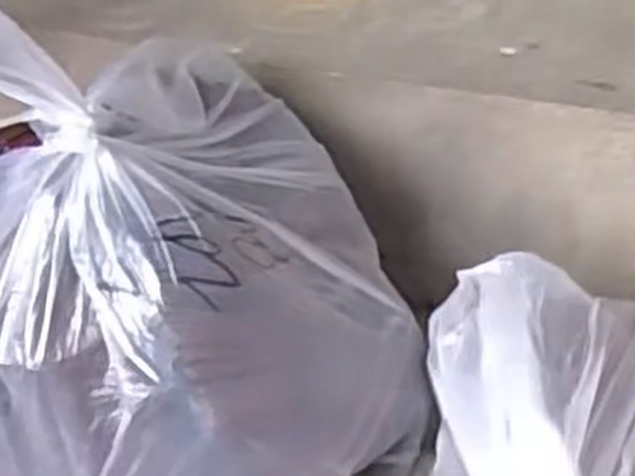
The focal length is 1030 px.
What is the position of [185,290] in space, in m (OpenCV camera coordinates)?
(-0.059, 0.023, 0.463)

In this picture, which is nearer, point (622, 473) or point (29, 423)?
point (622, 473)

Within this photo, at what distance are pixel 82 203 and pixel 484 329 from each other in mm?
204

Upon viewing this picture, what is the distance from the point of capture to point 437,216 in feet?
2.39

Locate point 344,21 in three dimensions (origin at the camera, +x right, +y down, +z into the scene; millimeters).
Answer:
(20, -160, 756)

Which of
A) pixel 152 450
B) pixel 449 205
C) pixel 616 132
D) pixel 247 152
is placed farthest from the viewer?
pixel 449 205

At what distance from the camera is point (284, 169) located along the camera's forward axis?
581 mm

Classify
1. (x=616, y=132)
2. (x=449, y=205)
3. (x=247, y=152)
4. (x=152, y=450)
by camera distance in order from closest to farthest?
1. (x=152, y=450)
2. (x=247, y=152)
3. (x=616, y=132)
4. (x=449, y=205)

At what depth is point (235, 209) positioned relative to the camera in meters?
0.53

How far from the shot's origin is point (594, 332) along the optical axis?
0.49 m

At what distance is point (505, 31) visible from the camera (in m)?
0.75

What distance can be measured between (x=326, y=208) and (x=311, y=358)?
97 millimetres

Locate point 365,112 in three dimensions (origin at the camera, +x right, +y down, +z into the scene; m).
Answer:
(0.033, -0.084, 0.688)

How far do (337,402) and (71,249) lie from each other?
0.15m

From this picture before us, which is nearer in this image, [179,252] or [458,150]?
[179,252]

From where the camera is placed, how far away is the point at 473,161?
2.253 feet

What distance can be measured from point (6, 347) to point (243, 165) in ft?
0.53

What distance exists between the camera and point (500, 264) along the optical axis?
55.0 centimetres

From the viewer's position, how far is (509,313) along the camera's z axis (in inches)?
20.27

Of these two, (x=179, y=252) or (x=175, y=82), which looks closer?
(x=179, y=252)

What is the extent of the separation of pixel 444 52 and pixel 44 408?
0.38 m

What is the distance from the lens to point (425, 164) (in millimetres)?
699

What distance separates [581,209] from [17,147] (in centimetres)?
36.7
